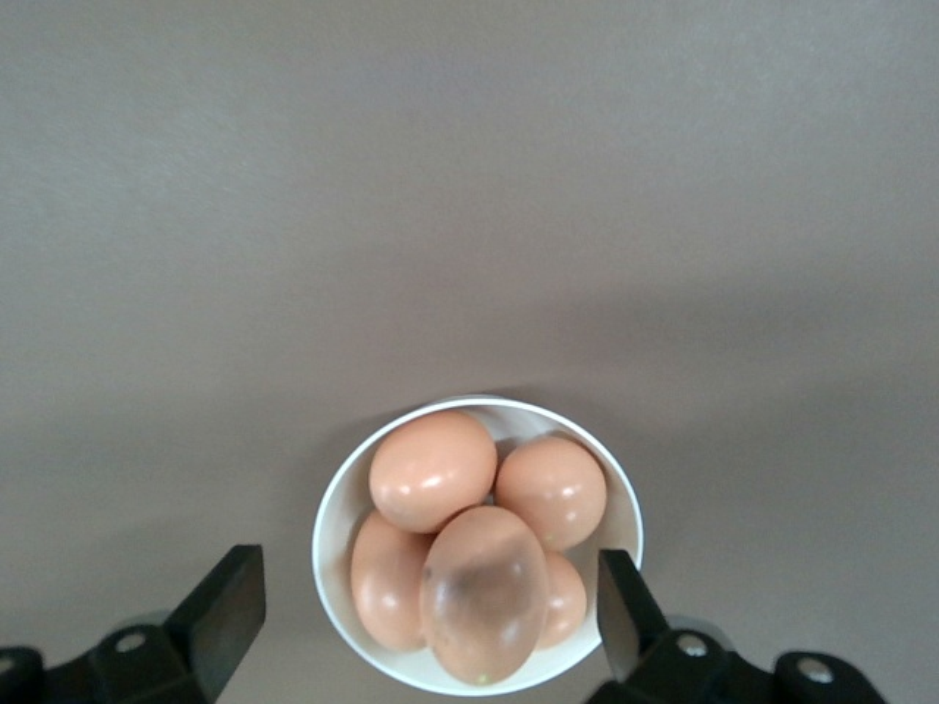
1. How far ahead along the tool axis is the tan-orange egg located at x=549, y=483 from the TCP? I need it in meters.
I'd say 0.040 meters.
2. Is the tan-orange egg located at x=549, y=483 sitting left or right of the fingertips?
Right, that's it.
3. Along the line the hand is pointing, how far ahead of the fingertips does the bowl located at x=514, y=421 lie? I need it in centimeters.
The bowl located at x=514, y=421 is 6.3 centimeters ahead.
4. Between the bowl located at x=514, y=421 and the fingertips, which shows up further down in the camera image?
The fingertips are further down in the camera image.
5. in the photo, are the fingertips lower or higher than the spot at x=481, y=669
In the photo, the fingertips appear higher than the spot at x=481, y=669.
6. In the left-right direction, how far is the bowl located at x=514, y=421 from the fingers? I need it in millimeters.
About 28 millimeters right, I think.
